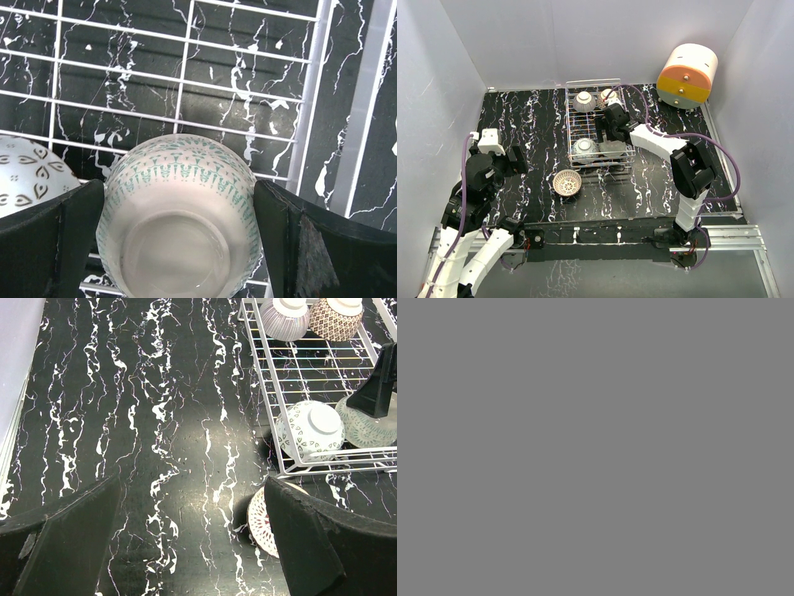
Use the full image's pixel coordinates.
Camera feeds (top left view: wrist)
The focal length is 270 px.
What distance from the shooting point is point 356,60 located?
0.220m

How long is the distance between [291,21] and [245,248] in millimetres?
180

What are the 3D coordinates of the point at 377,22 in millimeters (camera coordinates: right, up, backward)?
(80, 56, -119)

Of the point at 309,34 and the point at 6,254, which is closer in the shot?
the point at 6,254

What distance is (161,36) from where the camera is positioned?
0.215m

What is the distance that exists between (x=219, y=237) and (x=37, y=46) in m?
0.209

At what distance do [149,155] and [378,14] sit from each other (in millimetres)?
127

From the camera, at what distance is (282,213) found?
107 millimetres

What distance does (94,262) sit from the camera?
23.5 cm

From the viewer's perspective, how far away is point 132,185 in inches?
5.35

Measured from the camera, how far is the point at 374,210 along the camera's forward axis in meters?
0.235

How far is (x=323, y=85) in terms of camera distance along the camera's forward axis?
0.728ft

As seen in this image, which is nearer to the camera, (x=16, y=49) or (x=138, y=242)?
(x=138, y=242)

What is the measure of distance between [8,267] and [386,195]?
0.273m

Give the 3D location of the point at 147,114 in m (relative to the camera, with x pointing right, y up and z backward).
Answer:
(-0.043, 0.029, -0.222)

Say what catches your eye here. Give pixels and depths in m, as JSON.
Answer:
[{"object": "leaf bowl", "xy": [11, 173], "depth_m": 0.147}, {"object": "teal bowl", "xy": [180, 214], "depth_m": 0.129}]

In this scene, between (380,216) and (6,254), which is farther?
(380,216)

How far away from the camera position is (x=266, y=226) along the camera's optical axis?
0.415 ft
